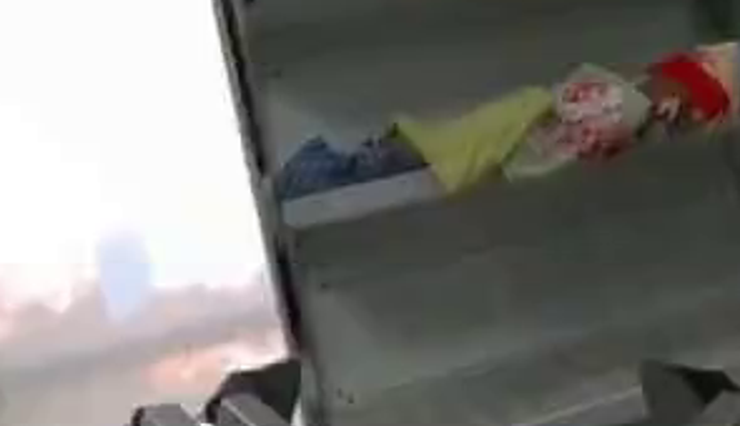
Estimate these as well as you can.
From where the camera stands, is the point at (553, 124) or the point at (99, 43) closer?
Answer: The point at (553, 124).
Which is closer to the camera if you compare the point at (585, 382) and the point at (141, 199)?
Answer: The point at (585, 382).
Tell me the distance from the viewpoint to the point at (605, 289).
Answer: About 1.50 m.
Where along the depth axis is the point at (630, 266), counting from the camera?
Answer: About 1.51 m.
